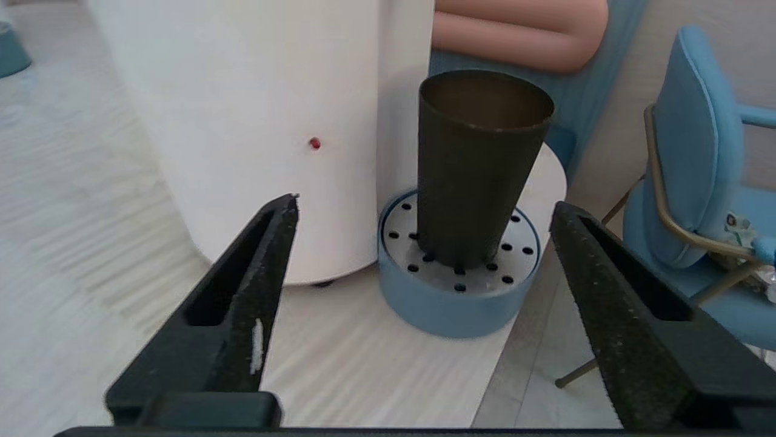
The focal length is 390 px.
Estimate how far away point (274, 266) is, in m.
0.11
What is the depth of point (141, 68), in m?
0.21
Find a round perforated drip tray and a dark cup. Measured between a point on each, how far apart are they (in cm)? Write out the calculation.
Round perforated drip tray: at (491, 280), depth ≈ 26.8 cm
Dark cup: at (486, 110), depth ≈ 25.5 cm
Offset in the image plane ≈ 11.2 cm
Depth offset = 26.8 − 25.5 = 1.3 cm
Straight-line distance = √(offset in the image plane² + depth offset²) = √(11.2² + 1.3²) = 11.3 cm
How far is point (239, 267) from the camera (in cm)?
10.1
